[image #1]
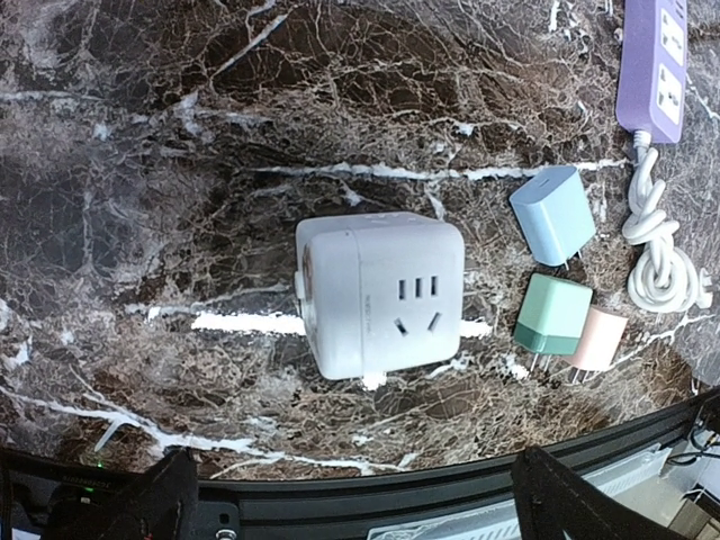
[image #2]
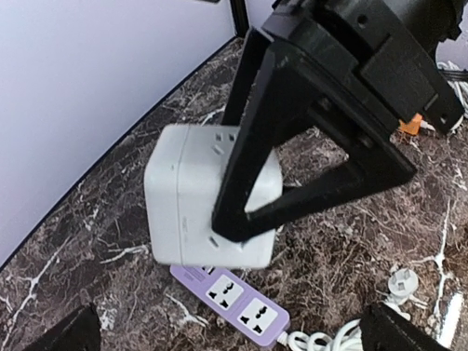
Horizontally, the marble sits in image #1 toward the left.
